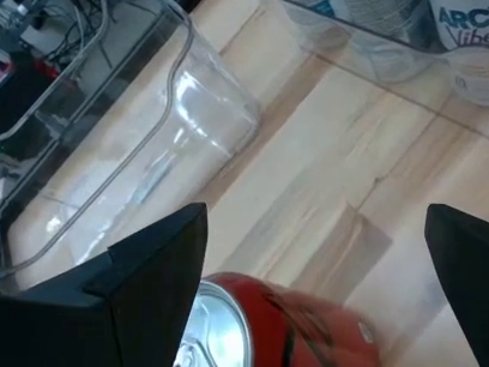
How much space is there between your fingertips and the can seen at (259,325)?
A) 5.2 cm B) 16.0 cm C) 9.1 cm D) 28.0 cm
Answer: A
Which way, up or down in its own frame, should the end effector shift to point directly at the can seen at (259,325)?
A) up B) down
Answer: B
